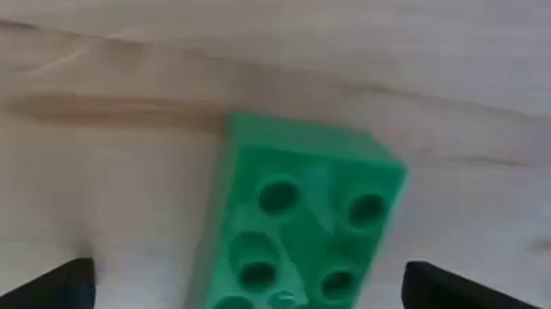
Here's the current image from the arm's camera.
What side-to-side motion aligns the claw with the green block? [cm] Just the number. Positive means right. 0.6
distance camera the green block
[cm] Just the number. 8.9
